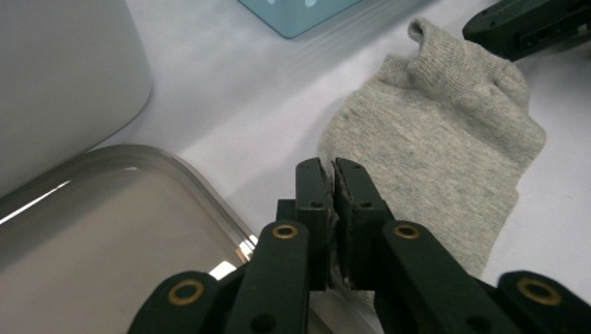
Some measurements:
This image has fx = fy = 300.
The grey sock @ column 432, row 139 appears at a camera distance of 12 cm.
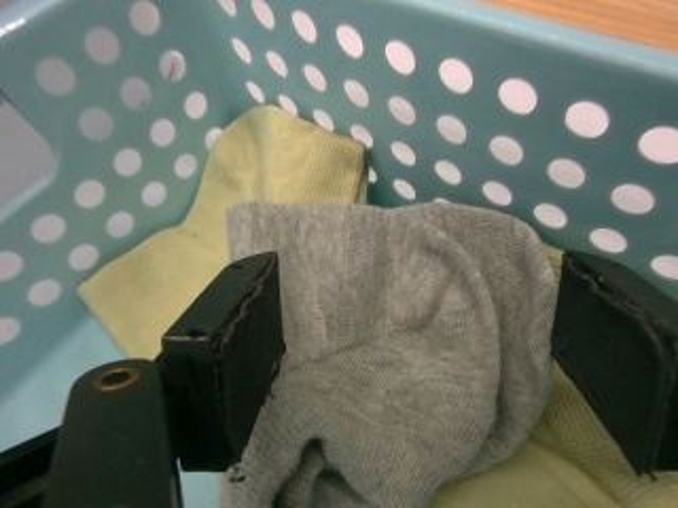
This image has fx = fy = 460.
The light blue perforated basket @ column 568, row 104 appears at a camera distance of 9 cm.
